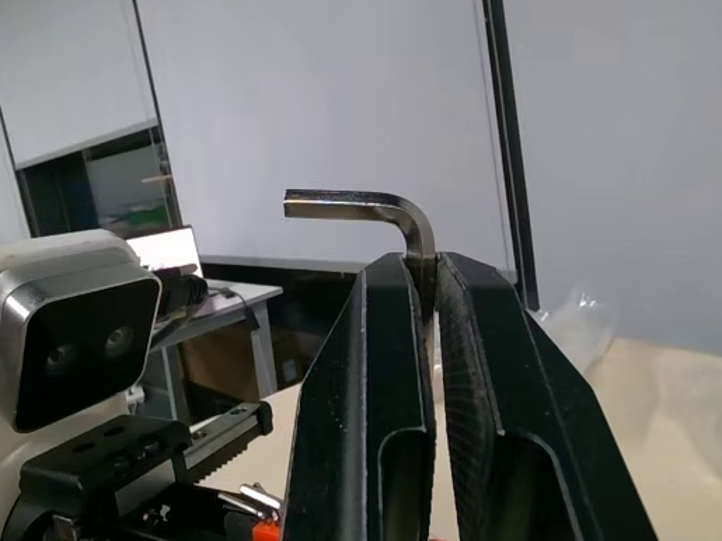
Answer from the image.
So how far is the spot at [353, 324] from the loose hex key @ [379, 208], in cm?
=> 3.0 cm
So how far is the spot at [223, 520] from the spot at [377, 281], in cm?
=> 10.3 cm
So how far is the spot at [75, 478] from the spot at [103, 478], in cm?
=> 0.6 cm
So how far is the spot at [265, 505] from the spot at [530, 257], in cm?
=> 90.6 cm
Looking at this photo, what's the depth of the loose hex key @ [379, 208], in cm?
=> 9.6 cm
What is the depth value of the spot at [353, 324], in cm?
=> 7.3 cm
